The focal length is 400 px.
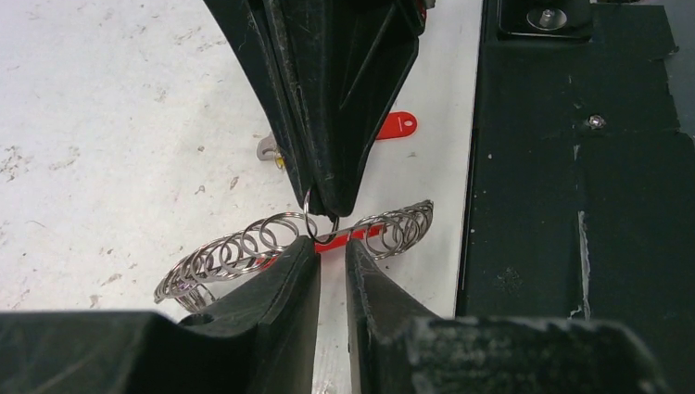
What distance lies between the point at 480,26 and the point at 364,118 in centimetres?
24.2

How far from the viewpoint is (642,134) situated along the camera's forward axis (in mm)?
264

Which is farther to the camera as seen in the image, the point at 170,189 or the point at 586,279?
the point at 170,189

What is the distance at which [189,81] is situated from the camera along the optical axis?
1.120 ft

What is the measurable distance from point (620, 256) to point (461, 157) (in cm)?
10.8

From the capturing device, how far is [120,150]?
0.308m

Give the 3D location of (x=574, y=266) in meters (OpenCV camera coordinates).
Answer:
(0.127, 0.039, 0.225)

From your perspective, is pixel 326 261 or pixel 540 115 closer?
pixel 326 261

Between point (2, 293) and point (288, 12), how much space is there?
0.274 meters

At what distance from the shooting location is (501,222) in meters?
0.244

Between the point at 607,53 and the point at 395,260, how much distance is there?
23.4cm

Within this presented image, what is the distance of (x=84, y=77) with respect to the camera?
1.181 ft

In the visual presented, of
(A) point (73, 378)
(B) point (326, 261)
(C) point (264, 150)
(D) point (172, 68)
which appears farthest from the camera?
(D) point (172, 68)

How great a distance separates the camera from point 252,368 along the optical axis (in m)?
0.054

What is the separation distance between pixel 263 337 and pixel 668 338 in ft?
0.749

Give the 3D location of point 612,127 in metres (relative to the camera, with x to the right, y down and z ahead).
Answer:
(0.179, -0.047, 0.269)

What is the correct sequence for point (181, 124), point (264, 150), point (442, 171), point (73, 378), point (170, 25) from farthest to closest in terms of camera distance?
point (170, 25), point (181, 124), point (264, 150), point (442, 171), point (73, 378)

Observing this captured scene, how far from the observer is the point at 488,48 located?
32.2 centimetres

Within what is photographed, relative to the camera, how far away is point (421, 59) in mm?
325

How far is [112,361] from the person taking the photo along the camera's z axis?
0.100ft

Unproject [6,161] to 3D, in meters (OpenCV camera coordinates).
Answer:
(-0.275, -0.028, 0.316)

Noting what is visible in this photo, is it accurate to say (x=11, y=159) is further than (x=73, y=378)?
Yes

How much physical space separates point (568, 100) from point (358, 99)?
8.25 inches
